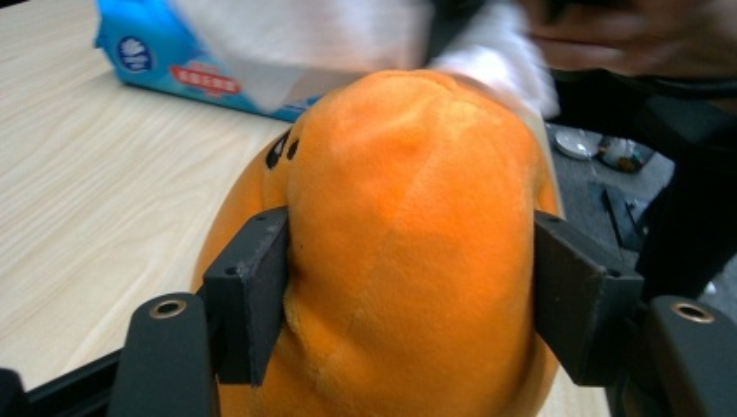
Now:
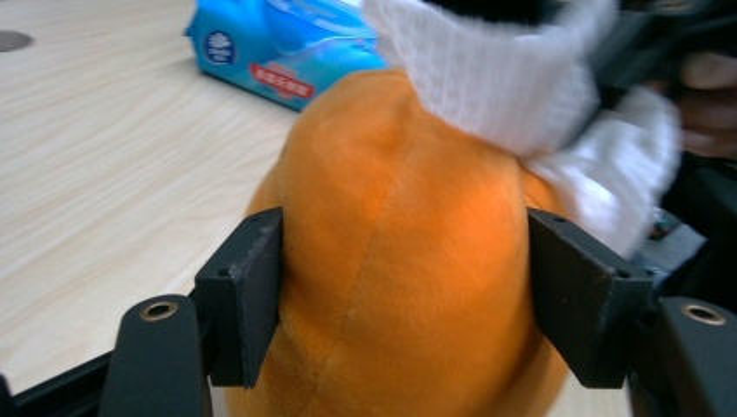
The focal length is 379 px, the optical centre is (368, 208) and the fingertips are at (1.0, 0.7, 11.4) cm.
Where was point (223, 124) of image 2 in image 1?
[153, 135]
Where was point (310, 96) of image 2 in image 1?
[240, 91]
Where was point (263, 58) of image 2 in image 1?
[182, 58]
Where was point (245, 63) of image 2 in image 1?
[165, 66]
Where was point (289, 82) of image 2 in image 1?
[215, 79]
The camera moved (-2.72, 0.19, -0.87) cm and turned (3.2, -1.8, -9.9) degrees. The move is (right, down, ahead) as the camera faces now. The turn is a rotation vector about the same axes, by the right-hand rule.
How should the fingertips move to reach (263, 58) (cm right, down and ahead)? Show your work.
Same point in image 1: (182, 58)
Lens distortion: small
Without the rotation = (182, 58) rotated by (-3.2, 1.8, 9.9) degrees = (226, 56)
Parallax in x = 226 - 263 = -37 px
Pixels from centre = 226 - 368 = -142 px
Depth = (focal length * move right - pixels from centre * move ahead) / parallax = (379 * (-2.72) - (-142) * (-0.87)) / (-37) = (-1030.88 - 123.54) / (-37) = -1154.42 / (-37) = 31.2 cm
Right of the camera ~ -8.7 cm
Down from the camera ~ -12.5 cm
Offset = (right, down, depth) - fingertips = (-8.7, -12.5, 31.2) - (1.0, 0.7, 11.4) = (-9.7, -13.2, 19.8) cm
Is that point where the fingertips would close? no
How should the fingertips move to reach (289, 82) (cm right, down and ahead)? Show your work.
Same point in image 1: (215, 79)
Lens distortion: small
Without the rotation = (215, 79) rotated by (-3.2, 1.8, 9.9) degrees = (253, 81)
Parallax in x = 253 - 289 = -36 px
Pixels from centre = 253 - 368 = -115 px
Depth = (focal length * move right - pixels from centre * move ahead) / parallax = (379 * (-2.72) - (-115) * (-0.87)) / (-36) = (-1030.88 - 100.05) / (-36) = -1130.93 / (-36) = 31.4 cm
Right of the camera = (x - centre x) * depth / focal length = (289 - 368) * 31.4 / 379 = -6.5 cm
Down from the camera = (y - centre y) * depth / focal length = (82 - 208) * 31.4 / 379 = -10.4 cm
Offset = (right, down, depth) - fingertips = (-6.5, -10.4, 31.4) - (1.0, 0.7, 11.4) = (-7.5, -11.1, 20.0) cm
Is that point where the fingertips would close? no
